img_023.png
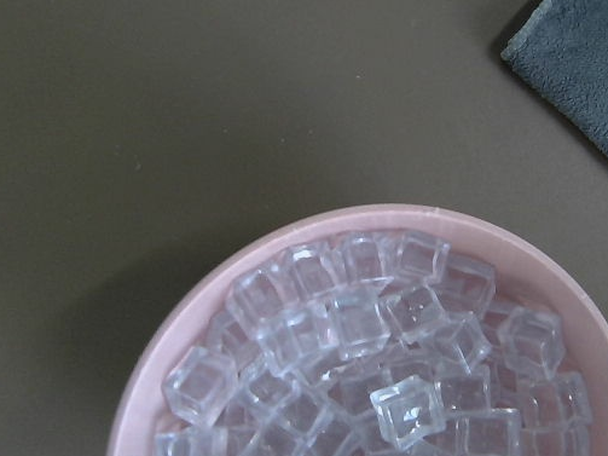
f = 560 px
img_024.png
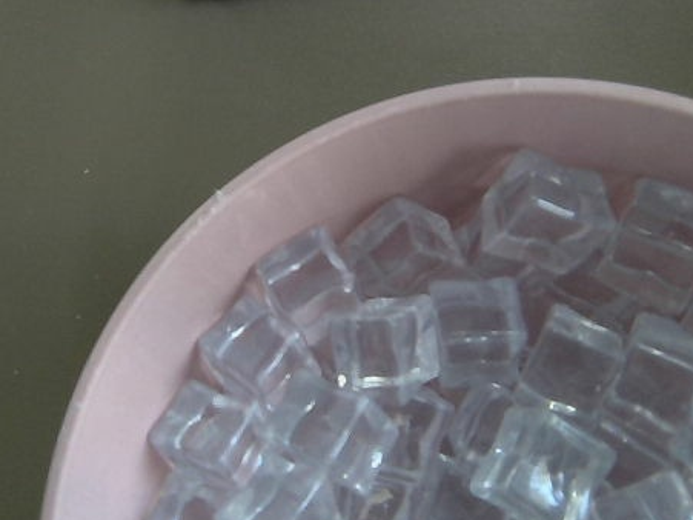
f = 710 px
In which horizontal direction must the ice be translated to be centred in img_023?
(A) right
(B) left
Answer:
A
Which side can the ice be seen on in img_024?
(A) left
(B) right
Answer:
B
